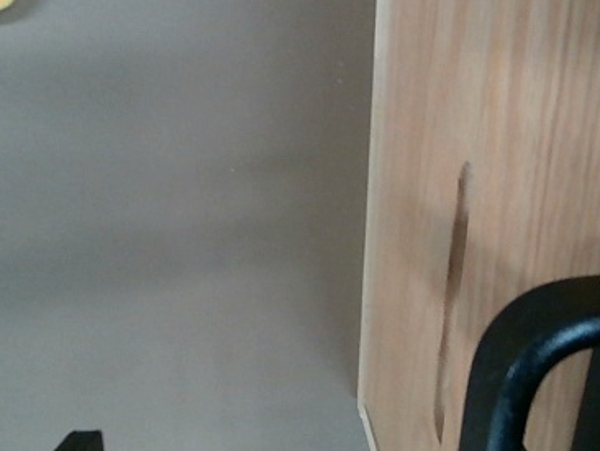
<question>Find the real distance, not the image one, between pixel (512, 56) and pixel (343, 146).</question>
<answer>18.8 cm</answer>
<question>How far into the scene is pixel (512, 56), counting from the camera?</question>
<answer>18.4 cm</answer>
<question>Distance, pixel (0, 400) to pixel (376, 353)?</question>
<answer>23.8 cm</answer>
